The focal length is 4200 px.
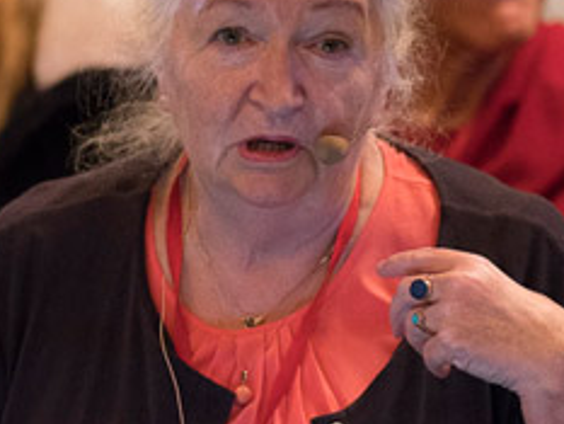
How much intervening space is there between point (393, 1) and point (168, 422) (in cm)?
55

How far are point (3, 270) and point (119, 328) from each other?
15 cm

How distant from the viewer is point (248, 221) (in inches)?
174

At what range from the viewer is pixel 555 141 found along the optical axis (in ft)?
19.5

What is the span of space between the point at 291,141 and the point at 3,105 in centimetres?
181

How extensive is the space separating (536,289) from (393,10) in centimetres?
40

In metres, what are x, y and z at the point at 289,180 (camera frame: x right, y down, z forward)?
(0.01, -0.03, 4.32)

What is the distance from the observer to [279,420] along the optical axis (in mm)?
4246

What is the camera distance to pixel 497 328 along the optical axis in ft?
12.6

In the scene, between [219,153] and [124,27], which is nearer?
[219,153]

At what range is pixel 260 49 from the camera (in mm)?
4357

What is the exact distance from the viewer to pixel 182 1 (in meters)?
4.41

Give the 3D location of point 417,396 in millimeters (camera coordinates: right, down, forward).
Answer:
(136, 184, 4197)

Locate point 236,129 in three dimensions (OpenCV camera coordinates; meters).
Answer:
(-0.05, -0.08, 4.32)

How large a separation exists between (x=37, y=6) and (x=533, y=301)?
8.39 ft

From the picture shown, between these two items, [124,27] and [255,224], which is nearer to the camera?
[255,224]

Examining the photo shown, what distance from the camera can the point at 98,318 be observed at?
4.34 metres

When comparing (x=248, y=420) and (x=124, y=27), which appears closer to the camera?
(x=248, y=420)

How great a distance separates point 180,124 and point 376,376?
0.38 m

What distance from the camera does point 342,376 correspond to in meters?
4.27

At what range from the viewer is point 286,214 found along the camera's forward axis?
14.4 feet
